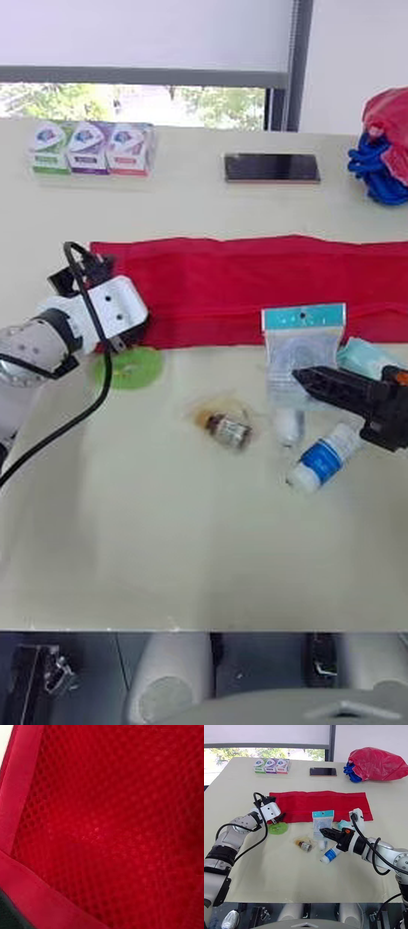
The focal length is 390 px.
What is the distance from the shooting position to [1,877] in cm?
17.1

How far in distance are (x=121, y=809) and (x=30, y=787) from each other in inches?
2.23

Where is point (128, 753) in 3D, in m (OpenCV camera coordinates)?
(0.009, -0.025, 0.133)

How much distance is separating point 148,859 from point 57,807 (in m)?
0.051

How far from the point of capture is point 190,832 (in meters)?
0.110

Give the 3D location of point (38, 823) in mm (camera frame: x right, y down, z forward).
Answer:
(-26, -1, 160)

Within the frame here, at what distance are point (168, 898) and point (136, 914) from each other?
11 mm

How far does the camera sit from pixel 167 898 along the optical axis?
109 millimetres

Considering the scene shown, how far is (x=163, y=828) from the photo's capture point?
0.383ft

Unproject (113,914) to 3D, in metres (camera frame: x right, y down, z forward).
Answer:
(0.003, 0.027, 0.120)

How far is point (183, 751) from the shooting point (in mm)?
118

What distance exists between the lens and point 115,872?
0.406 ft

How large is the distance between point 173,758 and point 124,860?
0.034m

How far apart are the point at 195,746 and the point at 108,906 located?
0.055 m

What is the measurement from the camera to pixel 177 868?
0.110 meters

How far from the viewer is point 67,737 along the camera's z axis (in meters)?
0.160

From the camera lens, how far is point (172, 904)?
108 mm

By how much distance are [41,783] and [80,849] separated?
4.2cm
